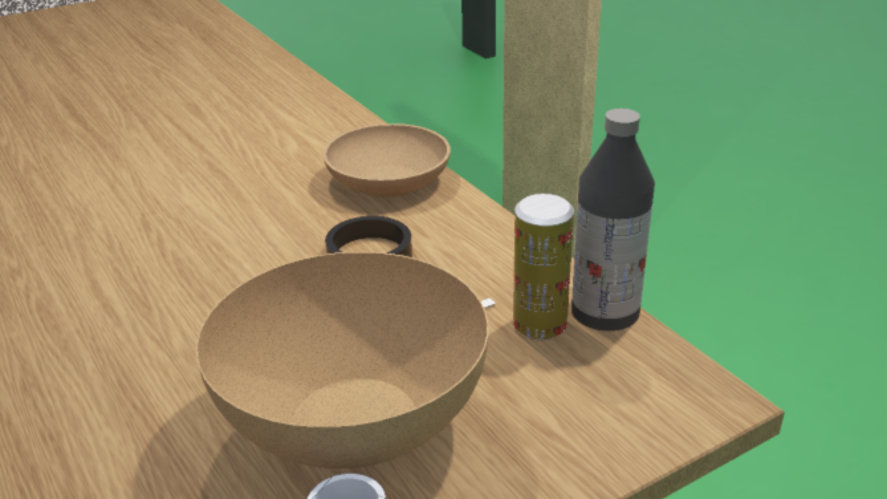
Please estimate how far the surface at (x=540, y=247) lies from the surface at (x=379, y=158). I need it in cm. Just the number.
42.7
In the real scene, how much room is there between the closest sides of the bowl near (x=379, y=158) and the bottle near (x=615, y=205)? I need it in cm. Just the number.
25.3
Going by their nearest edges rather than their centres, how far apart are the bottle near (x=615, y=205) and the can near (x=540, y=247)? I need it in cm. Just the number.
1.1
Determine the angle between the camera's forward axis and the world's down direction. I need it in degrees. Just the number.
58
